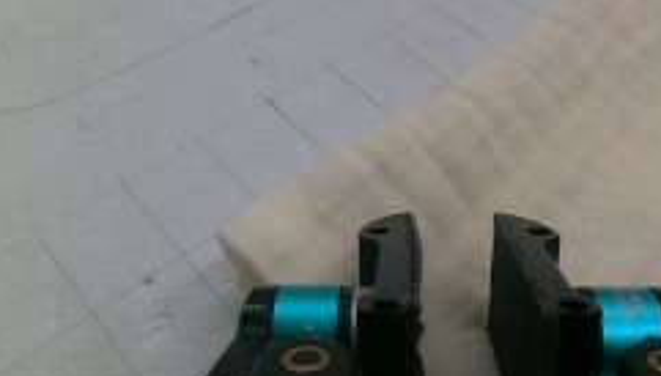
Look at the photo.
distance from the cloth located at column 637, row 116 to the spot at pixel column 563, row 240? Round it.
0.05 m.
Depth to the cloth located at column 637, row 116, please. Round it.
0.14 m.
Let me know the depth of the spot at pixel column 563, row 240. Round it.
0.11 m.
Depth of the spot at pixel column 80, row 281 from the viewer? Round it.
0.12 m.
